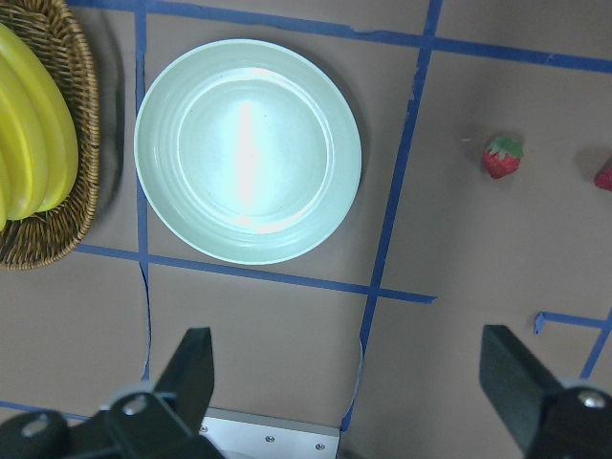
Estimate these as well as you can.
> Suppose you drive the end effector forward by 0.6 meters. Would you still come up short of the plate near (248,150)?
no
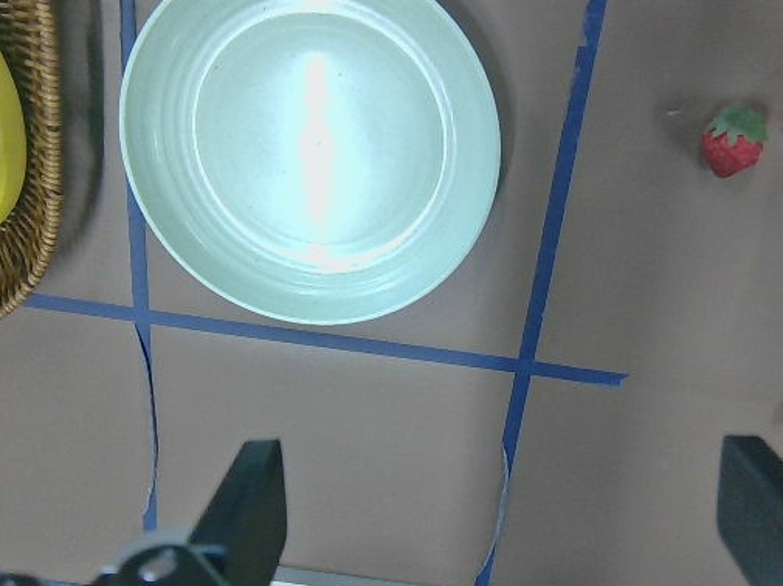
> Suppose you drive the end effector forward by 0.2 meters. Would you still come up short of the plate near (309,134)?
yes
